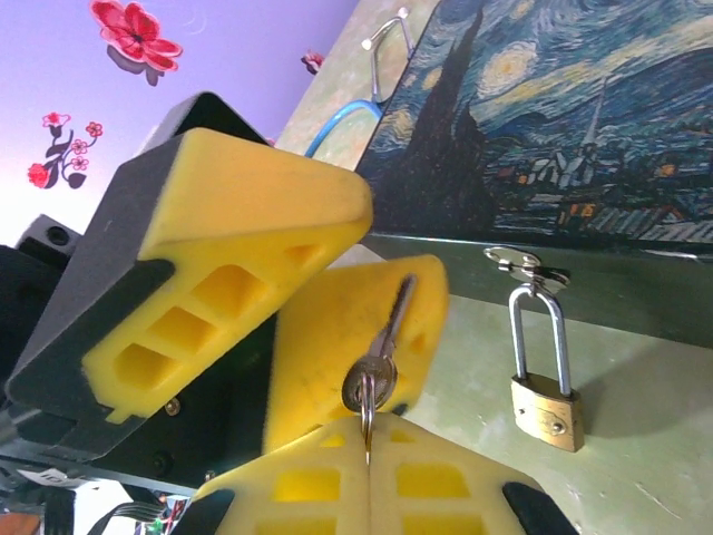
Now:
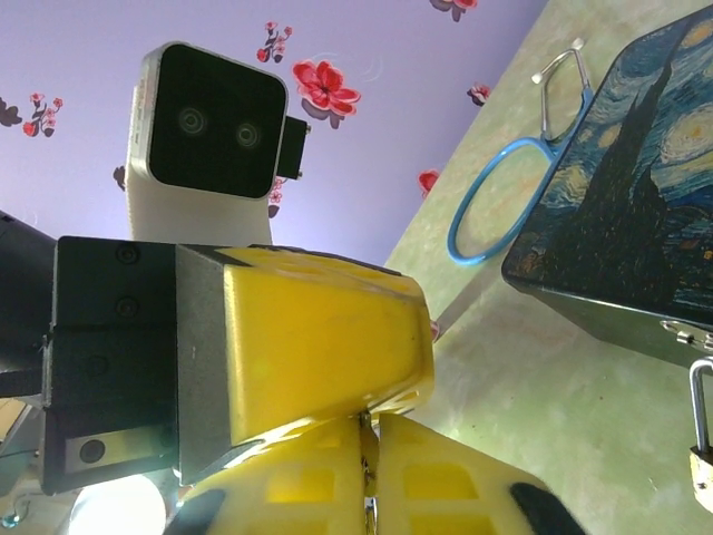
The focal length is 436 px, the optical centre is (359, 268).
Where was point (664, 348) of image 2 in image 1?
[487, 287]
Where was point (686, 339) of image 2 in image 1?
[507, 266]
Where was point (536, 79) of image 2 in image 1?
[366, 46]
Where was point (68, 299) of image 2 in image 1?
moved
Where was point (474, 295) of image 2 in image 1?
hidden
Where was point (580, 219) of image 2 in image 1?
[408, 159]
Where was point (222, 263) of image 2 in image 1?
moved
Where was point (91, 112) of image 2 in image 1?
out of view
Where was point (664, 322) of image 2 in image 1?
[487, 250]
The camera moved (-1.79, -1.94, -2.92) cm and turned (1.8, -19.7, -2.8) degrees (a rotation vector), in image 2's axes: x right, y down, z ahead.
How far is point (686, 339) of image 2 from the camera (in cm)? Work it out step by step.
Same point in image 1: (507, 266)
Lens distortion: small
With the camera's turn undone = (507, 266) rotated by (-1.8, 19.7, 2.8) degrees = (705, 294)
Disparity in y = 294 - 339 = -45 px
Pixels from centre = 294 - 268 = 26 px
Depth = (focal length * move down - pixels from centre * move ahead) / disparity = (436 * (-1.94) - 26 * (-2.92)) / (-45) = (-845.84 - (-75.92)) / (-45) = -769.92 / (-45) = 17.1 cm
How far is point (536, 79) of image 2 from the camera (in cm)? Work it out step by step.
Same point in image 1: (366, 46)
Lens distortion: small
With the camera's turn undone = (366, 46) rotated by (-1.8, 19.7, 2.8) degrees = (533, 52)
Disparity in y = 52 - 79 = -27 px
Pixels from centre = 52 - 268 = -216 px
Depth = (focal length * move down - pixels from centre * move ahead) / disparity = (436 * (-1.94) - (-216) * (-2.92)) / (-27) = (-845.84 - 630.72) / (-27) = -1476.56 / (-27) = 54.7 cm
